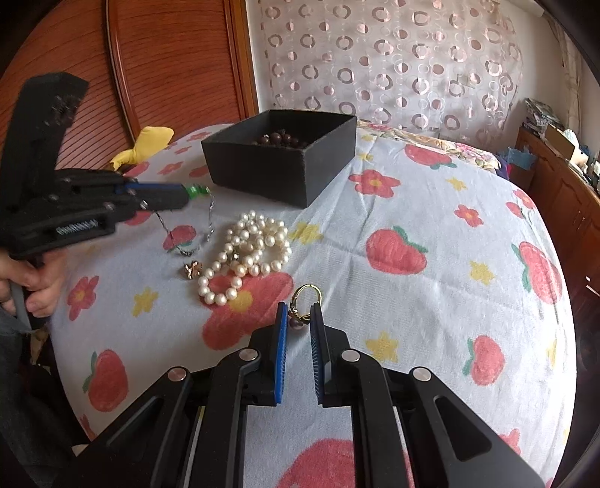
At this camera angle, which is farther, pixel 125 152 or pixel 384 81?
pixel 384 81

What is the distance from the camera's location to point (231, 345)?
4.92 inches

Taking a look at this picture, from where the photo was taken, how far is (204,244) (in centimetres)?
18.4

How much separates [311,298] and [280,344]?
58 millimetres

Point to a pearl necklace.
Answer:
(248,252)

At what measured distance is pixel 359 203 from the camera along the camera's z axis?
0.206m

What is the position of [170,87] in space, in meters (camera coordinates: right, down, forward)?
(-0.554, -0.715, 0.691)

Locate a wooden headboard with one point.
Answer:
(169, 68)

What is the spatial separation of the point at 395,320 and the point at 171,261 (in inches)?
6.91

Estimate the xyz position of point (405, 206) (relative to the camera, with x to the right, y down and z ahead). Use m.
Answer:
(0.101, -0.044, 0.200)

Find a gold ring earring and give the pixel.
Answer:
(306, 297)

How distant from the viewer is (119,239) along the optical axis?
0.203m

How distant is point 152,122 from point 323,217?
0.945 m

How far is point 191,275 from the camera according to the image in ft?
0.524

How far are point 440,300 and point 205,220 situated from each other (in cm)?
20.8

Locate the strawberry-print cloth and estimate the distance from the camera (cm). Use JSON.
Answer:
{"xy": [413, 225], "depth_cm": 18.2}

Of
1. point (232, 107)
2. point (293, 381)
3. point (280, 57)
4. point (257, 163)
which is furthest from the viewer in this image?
point (280, 57)

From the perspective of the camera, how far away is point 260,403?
0.067 m

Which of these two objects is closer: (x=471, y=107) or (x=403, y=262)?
(x=403, y=262)

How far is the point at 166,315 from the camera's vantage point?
0.457 feet

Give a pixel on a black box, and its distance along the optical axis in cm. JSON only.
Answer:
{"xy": [281, 161], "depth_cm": 17.8}

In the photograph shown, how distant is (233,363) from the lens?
0.238 ft

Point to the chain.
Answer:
(195,240)
